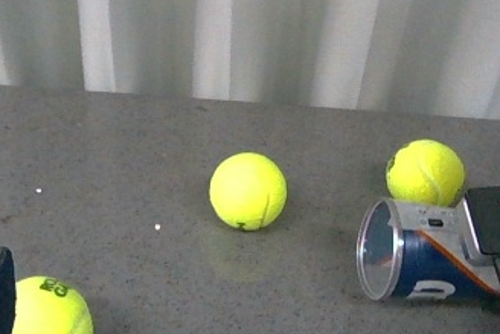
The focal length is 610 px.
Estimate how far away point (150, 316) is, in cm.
44.8
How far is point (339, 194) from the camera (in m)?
0.593
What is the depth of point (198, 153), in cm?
64.6
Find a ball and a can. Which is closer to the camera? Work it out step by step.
Ball: at (249, 186), depth ≈ 50.4 cm
Can: at (410, 250), depth ≈ 39.6 cm
Compare the depths: 39.6 < 50.4
Closer: can
